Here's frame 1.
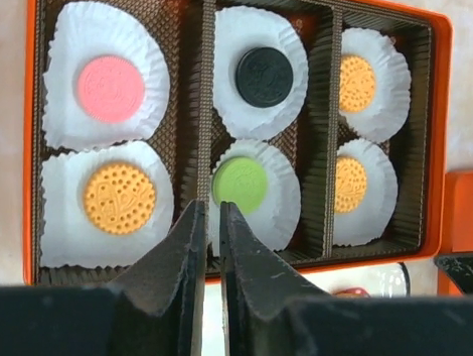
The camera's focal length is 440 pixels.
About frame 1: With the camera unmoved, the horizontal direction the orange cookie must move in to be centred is right.
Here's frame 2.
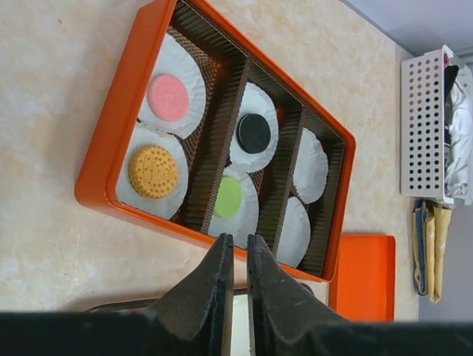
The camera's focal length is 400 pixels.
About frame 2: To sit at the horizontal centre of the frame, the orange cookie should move right.
